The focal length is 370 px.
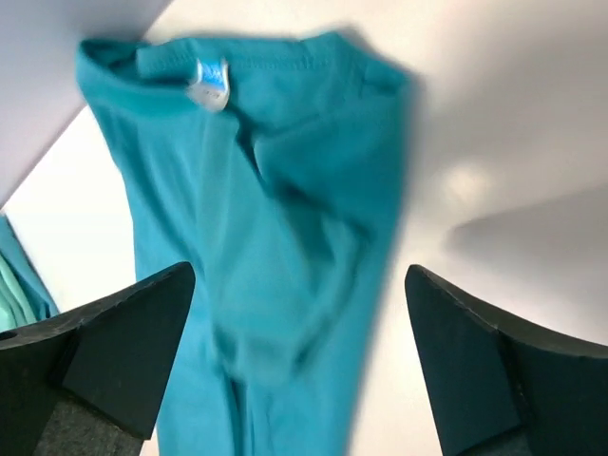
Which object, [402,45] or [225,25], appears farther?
[225,25]

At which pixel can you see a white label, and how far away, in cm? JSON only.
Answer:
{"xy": [211, 84], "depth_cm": 20.5}

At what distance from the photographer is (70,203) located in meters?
0.372

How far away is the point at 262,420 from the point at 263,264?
0.140 meters

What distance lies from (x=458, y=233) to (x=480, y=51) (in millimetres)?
72

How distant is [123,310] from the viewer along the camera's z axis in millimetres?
96

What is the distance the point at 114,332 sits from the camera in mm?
91

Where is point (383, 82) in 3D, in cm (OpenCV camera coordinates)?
(3.1, -6.2, 16.0)

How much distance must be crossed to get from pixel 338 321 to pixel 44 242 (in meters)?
0.427

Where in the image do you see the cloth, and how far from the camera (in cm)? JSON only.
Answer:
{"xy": [266, 190], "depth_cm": 18.9}

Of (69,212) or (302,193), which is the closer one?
(302,193)

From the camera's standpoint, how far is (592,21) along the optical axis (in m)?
0.117

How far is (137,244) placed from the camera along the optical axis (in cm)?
30.1

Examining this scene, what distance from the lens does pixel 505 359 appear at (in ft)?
0.236

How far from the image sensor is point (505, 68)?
13.3 centimetres

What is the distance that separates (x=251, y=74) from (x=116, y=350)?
0.149m

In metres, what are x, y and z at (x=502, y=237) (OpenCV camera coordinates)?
(0.078, 0.005, 0.151)

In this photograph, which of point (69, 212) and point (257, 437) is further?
point (69, 212)

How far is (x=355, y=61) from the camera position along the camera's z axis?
162 millimetres
